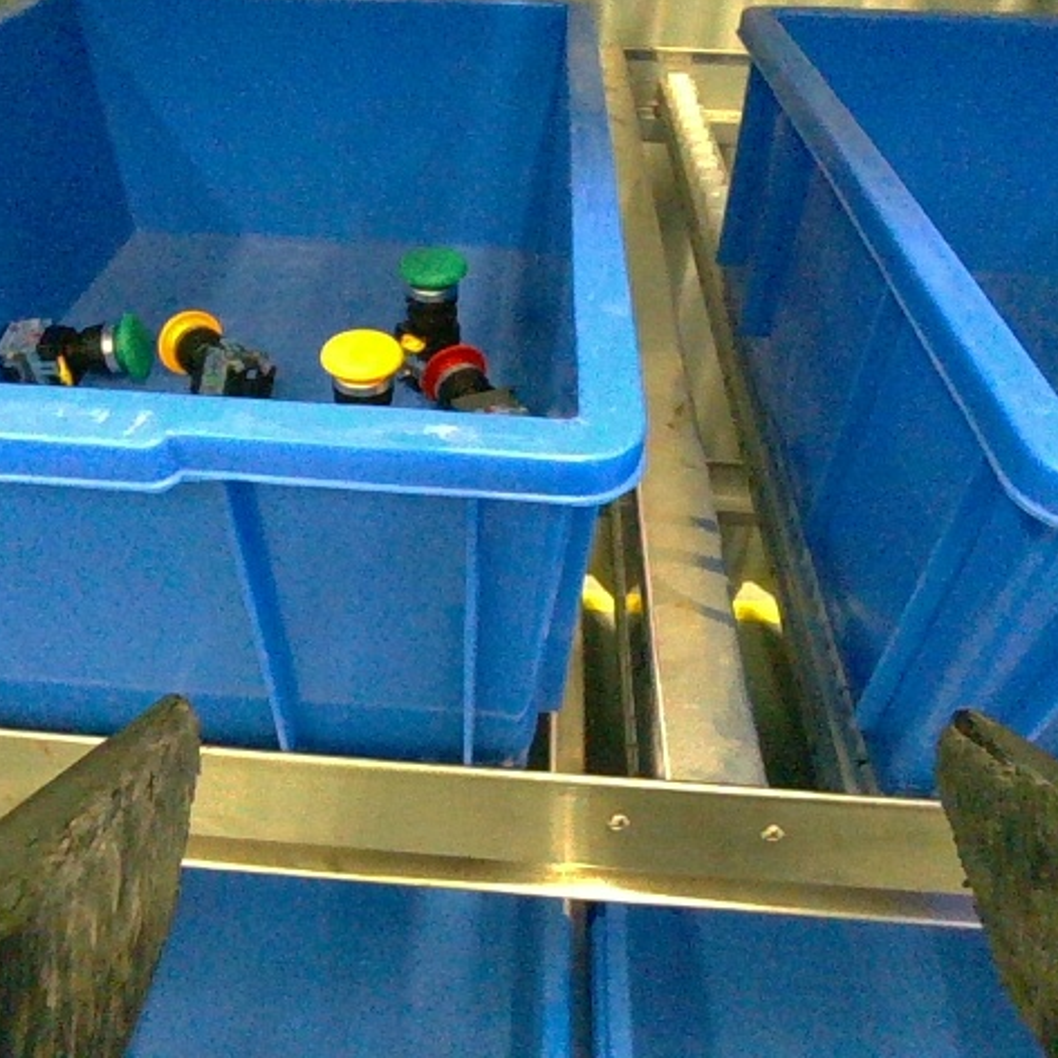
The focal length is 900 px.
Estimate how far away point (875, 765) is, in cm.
33.4
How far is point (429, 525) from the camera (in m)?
0.248
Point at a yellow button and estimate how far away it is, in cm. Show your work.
Pixel: (357, 357)
Opposite edges: (321, 357), (402, 357)
Apparent size = 402 - 321 = 81 px
Actual size ≈ 4.2 cm
Depth = focal length × actual size / apparent size = 900 × 4.2 / 81 = 46.7 cm
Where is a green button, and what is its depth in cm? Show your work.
Pixel: (427, 267)
Opposite edges: (402, 268), (467, 268)
Apparent size = 467 - 402 = 65 px
Actual size ≈ 3.9 cm
Depth = focal length × actual size / apparent size = 900 × 3.9 / 65 = 54.0 cm
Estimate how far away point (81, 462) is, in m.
0.220
